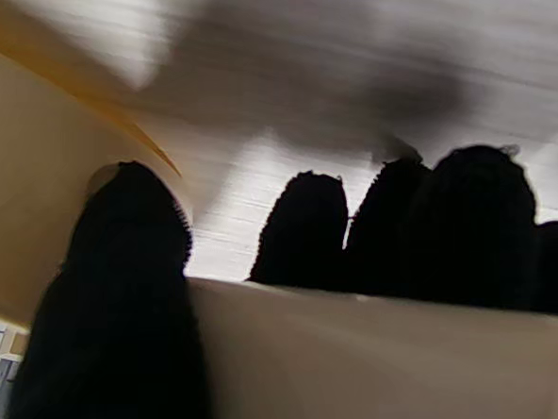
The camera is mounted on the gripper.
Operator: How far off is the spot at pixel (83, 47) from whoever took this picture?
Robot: 11.9 centimeters
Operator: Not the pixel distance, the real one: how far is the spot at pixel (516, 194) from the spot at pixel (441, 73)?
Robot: 3.4 centimeters
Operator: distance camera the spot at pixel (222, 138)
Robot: 14.1 centimeters
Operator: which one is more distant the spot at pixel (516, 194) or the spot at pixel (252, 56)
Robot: The spot at pixel (252, 56)
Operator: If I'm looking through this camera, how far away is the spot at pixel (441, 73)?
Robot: 9.5 centimeters
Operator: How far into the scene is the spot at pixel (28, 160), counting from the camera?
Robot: 10.2 centimeters
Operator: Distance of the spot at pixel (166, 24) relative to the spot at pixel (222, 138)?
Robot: 4.2 centimeters
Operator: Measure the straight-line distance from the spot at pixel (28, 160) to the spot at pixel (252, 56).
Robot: 4.6 centimeters
